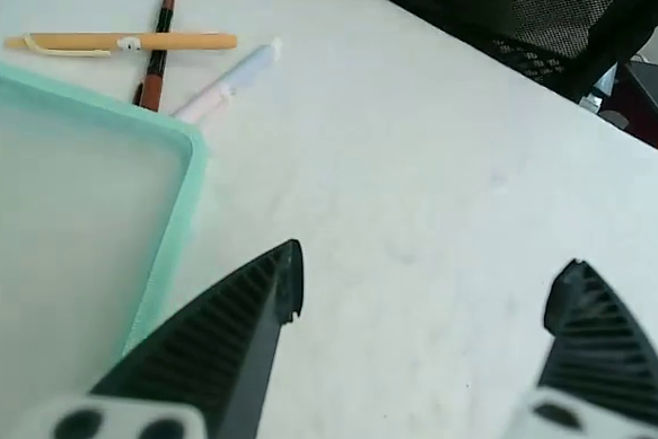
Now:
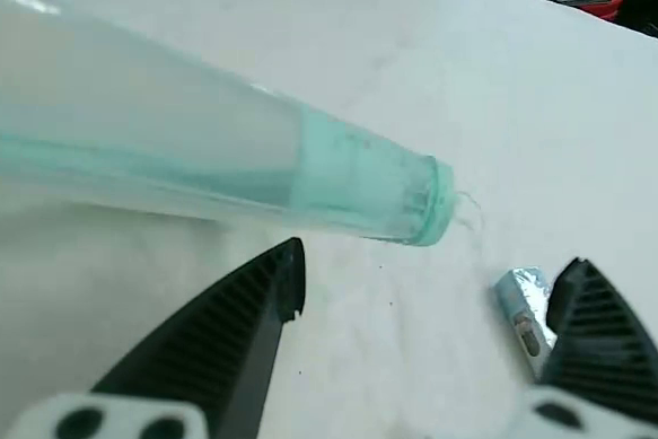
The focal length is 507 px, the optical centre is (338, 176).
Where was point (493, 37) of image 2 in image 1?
[606, 180]
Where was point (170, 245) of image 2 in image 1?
[312, 286]
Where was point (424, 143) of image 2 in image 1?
[524, 260]
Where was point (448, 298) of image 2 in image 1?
[516, 398]
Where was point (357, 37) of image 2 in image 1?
[486, 153]
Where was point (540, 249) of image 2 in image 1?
hidden
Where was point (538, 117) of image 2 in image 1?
[632, 264]
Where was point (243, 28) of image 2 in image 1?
[396, 125]
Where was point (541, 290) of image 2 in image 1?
hidden
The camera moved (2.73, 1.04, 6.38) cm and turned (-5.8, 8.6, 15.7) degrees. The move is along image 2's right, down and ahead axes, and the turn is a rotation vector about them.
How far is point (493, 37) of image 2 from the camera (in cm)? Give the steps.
In image 1: (606, 180)
Lens distortion: small
Without the rotation = (606, 180) rotated by (5.8, -8.6, -15.7) degrees = (503, 71)
Shift in y = 71 - 37 = 34 px
Pixels from centre = 71 - 176 = -105 px
Depth = (focal length * move down - pixels from centre * move ahead) / shift = (507 * 1.04 - (-105) * 6.38) / 34 = (527.28 - (-669.9)) / 34 = 1197.18 / 34 = 35.2 cm
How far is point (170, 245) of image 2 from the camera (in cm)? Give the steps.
In image 1: (312, 286)
Lens distortion: small
Without the rotation = (312, 286) rotated by (5.8, -8.6, -15.7) degrees = (261, 248)
Shift in x = 261 - 170 = 91 px
Pixels from centre = 261 - 338 = -77 px
Depth = (focal length * move right - pixels from centre * move ahead) / shift = (507 * 2.73 - (-77) * 6.38) / 91 = (1384.11 - (-491.26)) / 91 = 1875.37 / 91 = 20.6 cm
